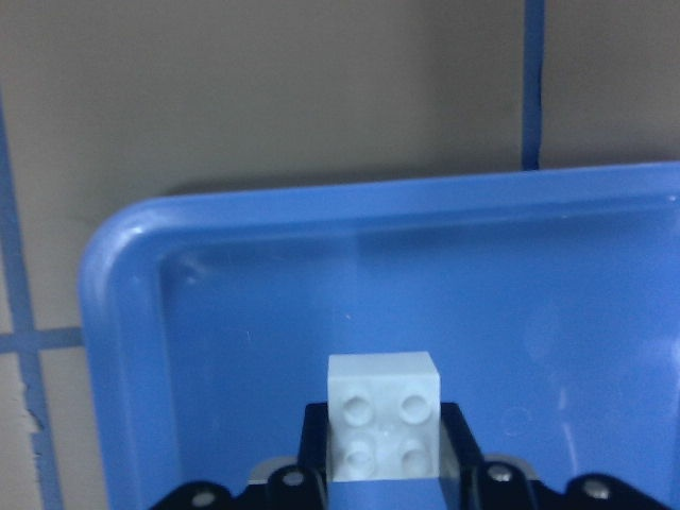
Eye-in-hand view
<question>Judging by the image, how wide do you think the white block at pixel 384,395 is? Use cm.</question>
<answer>3.2cm.</answer>
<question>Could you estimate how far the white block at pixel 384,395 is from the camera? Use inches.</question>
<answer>5.6in.</answer>
